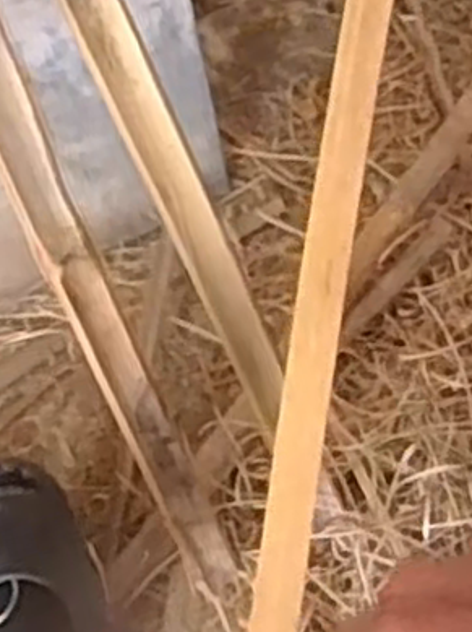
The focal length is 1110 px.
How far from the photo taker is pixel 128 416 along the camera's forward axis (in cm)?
78.1

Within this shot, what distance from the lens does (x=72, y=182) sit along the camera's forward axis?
1005 mm

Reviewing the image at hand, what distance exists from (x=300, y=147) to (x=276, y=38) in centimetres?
16.0

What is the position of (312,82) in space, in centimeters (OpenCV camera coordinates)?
(8.1, -24.7, 118.2)

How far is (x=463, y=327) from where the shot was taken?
988 millimetres

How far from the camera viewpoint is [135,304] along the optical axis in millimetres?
1092

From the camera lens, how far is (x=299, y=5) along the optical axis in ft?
4.14

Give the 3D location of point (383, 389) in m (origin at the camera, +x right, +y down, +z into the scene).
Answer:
(0.130, 0.064, 0.971)

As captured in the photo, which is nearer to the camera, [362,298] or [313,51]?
[362,298]

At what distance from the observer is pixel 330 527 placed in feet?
2.98

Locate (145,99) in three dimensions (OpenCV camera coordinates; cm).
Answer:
(-5.6, -13.4, 70.2)

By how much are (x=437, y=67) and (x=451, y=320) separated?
316mm

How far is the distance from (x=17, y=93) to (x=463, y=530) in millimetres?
515

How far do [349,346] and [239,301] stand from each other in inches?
8.78

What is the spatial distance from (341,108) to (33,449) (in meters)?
0.78

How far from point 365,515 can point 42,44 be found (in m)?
0.45

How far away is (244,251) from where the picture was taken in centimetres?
110.4

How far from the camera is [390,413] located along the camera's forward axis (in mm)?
961

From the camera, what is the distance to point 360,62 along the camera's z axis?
12.54 inches
